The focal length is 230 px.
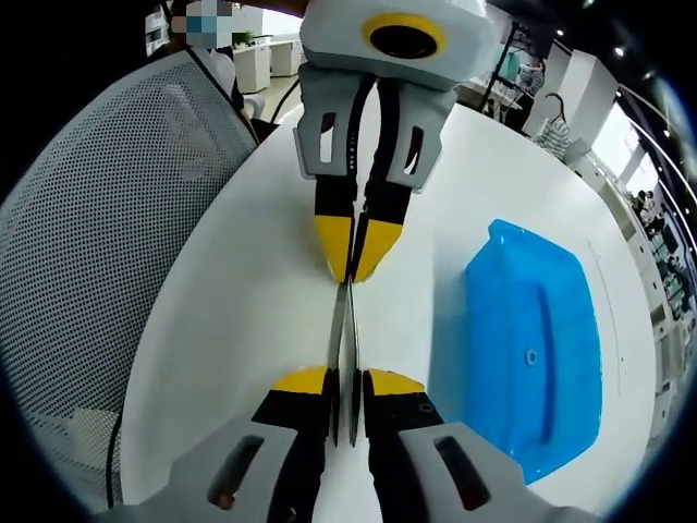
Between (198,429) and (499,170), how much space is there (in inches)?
18.17

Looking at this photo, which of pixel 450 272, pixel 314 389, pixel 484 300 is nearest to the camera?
pixel 314 389

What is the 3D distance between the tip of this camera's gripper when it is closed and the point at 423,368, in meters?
0.042

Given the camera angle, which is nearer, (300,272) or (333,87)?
(333,87)

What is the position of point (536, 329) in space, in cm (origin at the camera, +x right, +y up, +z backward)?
(16.5, -5.6, -14.9)

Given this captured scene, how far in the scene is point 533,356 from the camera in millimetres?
134

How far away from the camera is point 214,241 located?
6.23 inches

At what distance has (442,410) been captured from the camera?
0.378 feet

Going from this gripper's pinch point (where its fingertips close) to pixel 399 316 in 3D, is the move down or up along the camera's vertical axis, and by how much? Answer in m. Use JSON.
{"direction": "up", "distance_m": 0.029}

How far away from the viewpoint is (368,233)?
127mm

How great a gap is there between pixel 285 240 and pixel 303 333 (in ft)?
0.236

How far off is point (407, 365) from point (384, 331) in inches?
1.03

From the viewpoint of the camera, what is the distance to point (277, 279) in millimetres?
149

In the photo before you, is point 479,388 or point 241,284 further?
point 241,284

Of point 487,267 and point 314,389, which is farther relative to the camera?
point 487,267

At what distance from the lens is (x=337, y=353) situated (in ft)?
0.424

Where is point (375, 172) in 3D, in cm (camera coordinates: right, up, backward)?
(1.4, 5.2, -11.9)

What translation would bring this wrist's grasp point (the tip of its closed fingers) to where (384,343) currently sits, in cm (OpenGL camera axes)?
(1.7, 1.4, -1.0)

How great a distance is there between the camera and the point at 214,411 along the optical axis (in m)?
0.098

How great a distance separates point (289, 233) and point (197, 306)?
0.087 m

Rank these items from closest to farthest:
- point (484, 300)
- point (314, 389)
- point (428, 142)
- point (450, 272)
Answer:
point (314, 389), point (428, 142), point (484, 300), point (450, 272)

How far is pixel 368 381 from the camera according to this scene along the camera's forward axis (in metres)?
0.097

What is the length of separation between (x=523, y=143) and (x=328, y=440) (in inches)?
29.74

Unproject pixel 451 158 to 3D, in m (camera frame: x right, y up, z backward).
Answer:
(0.141, 0.151, -0.275)

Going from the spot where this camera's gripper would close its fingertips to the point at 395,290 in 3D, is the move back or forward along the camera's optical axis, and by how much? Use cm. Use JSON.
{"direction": "forward", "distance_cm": 3.1}

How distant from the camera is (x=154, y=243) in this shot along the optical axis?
0.148 m

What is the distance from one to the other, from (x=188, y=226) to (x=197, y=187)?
0.039 metres
